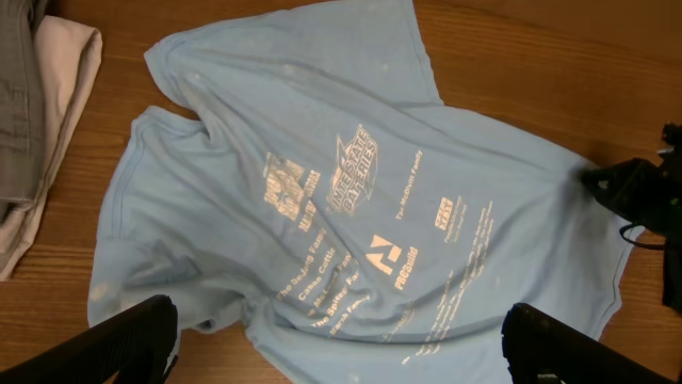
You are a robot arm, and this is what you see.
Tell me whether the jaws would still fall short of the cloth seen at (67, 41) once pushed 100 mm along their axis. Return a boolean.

true

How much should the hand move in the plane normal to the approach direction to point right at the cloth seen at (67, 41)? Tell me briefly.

Go 26.9 cm left and 5.8 cm up.

